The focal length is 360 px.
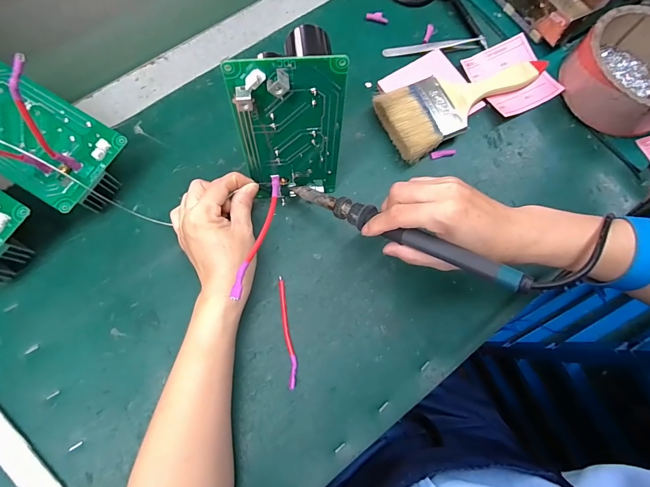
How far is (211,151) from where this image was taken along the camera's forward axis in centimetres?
36.6

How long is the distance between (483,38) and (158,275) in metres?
0.43

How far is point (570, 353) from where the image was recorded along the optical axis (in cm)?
47.0

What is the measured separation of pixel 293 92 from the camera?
24.3 cm

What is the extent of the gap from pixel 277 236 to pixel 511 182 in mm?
247

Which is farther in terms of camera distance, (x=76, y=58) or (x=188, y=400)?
(x=76, y=58)

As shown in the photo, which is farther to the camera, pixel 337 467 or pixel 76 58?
pixel 76 58

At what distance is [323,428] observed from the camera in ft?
0.99

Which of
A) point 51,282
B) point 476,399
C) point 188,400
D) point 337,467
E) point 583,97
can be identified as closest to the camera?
point 188,400

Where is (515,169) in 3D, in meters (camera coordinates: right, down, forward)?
(0.200, -0.078, 0.373)

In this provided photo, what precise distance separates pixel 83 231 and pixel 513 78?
463 millimetres

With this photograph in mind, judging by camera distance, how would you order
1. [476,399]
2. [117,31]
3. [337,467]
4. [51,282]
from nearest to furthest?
[337,467] → [51,282] → [117,31] → [476,399]

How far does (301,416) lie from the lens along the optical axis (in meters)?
0.30

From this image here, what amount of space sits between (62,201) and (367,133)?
0.941ft

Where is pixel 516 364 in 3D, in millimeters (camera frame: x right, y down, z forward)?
(320, 202, 594)

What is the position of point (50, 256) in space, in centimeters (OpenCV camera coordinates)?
(-25.5, 1.2, 33.0)

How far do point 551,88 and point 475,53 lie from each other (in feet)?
0.30

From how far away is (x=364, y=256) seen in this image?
344 mm

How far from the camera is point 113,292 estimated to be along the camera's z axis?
0.32 m

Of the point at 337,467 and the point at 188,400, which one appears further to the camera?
the point at 337,467

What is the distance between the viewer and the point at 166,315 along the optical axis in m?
0.32

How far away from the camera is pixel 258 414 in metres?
0.30

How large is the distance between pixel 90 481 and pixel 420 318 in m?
0.31
